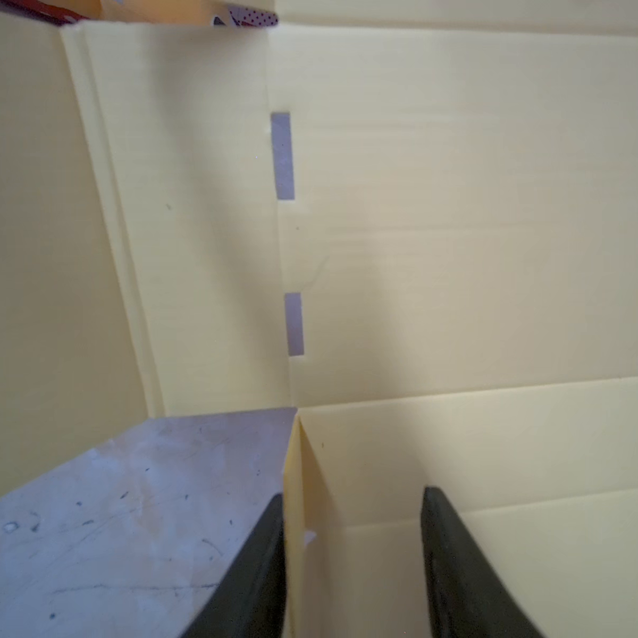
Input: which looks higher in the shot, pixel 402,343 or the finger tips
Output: Pixel 402,343
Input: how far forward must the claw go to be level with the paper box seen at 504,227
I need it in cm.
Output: 4.4 centimeters
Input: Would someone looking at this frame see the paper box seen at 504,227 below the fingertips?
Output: No
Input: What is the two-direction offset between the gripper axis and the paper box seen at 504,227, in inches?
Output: Right: 1.8 inches, up: 2.4 inches
